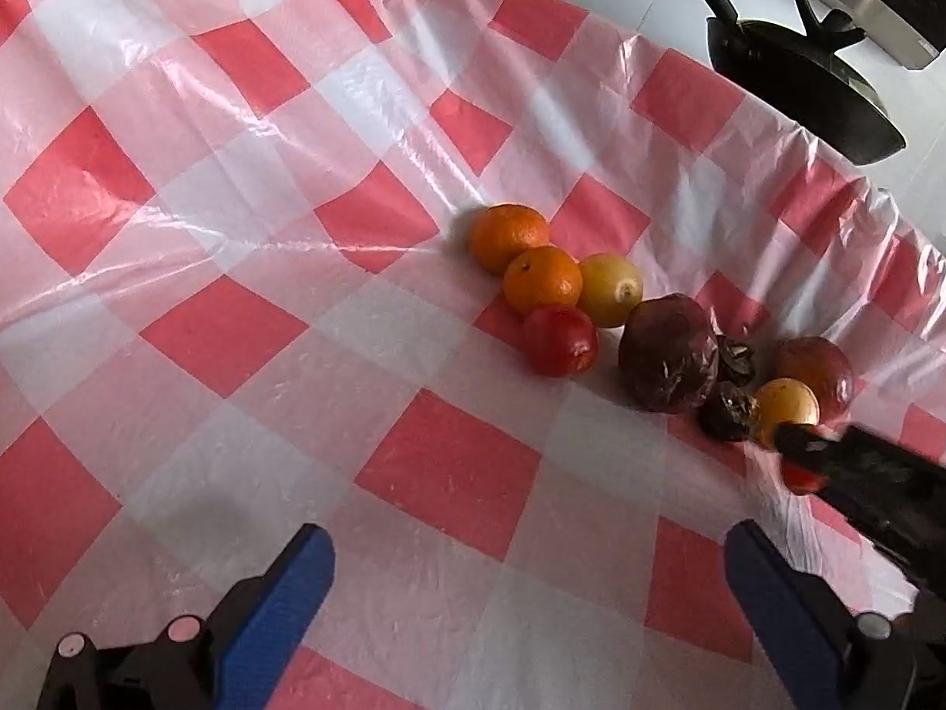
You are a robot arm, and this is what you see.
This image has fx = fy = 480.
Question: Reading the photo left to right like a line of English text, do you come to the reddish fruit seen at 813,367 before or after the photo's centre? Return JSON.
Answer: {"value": "after"}

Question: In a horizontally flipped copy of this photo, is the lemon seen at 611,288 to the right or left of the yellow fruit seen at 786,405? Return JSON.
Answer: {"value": "right"}

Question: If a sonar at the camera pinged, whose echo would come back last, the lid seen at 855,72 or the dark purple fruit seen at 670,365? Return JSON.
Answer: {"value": "the lid"}

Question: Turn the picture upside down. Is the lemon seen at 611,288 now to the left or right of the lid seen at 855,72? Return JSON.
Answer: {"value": "right"}

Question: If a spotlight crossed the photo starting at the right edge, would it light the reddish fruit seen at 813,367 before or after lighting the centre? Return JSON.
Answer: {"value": "before"}

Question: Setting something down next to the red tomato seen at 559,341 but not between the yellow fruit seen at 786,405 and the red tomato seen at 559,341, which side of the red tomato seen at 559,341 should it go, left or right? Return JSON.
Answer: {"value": "left"}

